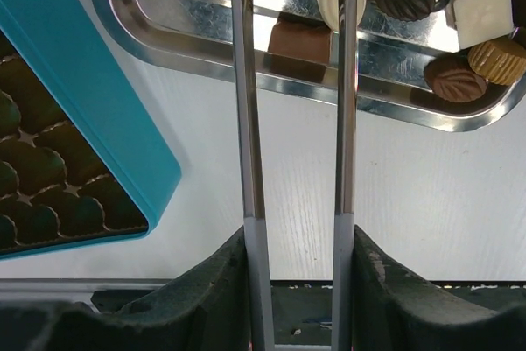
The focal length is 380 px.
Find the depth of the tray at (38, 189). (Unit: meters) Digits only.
0.267
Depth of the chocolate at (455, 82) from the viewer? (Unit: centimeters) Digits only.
21.9
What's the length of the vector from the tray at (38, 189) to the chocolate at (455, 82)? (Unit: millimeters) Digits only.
288
